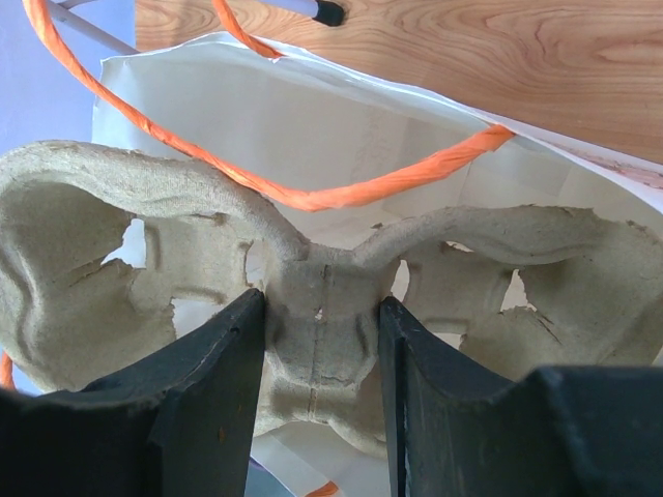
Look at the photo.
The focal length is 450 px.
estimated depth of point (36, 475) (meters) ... 0.04
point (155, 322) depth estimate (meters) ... 0.17
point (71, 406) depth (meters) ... 0.04
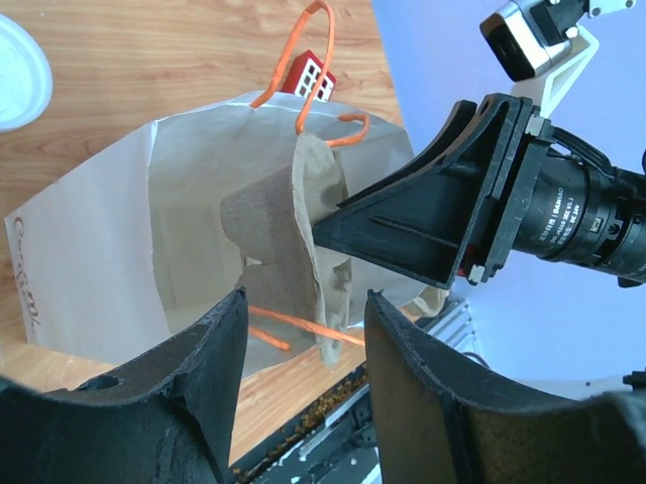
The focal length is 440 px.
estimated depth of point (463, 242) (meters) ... 0.22
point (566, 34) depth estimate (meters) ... 0.23
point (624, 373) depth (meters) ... 0.77
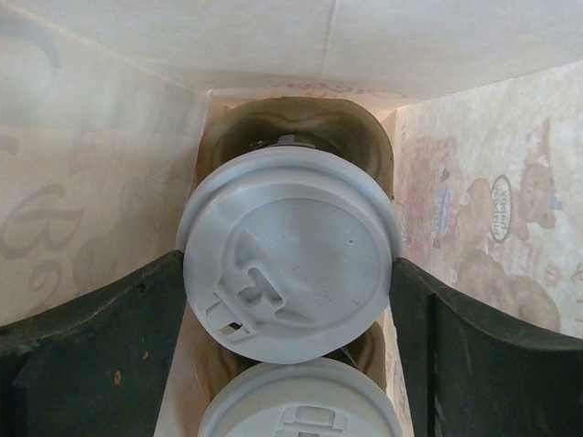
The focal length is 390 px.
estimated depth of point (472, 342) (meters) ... 0.07
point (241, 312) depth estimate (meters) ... 0.14
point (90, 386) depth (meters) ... 0.08
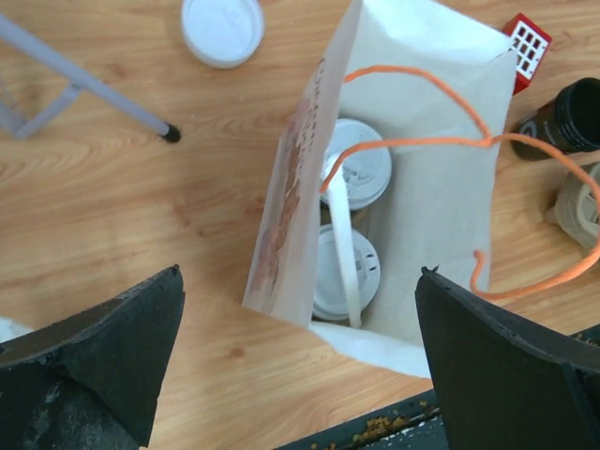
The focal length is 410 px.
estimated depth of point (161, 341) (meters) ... 0.12
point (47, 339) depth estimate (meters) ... 0.08
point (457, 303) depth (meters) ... 0.11
